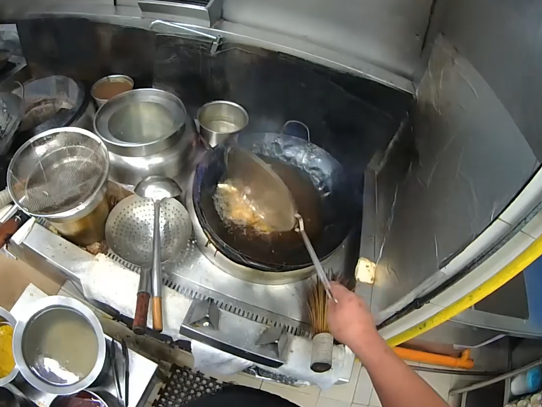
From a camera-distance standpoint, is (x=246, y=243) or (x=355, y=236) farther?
(x=355, y=236)

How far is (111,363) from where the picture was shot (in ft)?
2.425

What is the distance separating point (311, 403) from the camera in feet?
3.994

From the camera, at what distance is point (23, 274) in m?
1.176

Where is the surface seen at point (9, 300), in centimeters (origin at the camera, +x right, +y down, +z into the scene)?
(-128.2, 53.0, 105.5)

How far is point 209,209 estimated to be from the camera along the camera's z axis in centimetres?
78.0

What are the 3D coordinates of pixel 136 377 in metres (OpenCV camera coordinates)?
(-0.382, 0.539, 0.750)

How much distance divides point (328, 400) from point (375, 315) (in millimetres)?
830

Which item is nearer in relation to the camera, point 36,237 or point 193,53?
point 36,237

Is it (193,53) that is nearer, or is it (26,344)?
(26,344)

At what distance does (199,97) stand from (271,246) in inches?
23.84

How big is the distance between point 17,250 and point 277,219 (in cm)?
90.4

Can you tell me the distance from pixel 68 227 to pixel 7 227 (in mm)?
183

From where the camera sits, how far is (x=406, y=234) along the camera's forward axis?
722 millimetres

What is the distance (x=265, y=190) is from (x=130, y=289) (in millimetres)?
421

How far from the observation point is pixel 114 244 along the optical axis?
28.92 inches

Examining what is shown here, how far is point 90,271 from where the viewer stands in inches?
25.46

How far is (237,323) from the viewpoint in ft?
2.184

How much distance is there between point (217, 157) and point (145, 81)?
0.477m

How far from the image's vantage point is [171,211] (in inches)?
32.64

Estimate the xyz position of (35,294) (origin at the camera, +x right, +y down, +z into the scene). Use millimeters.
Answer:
(-804, 340, 801)
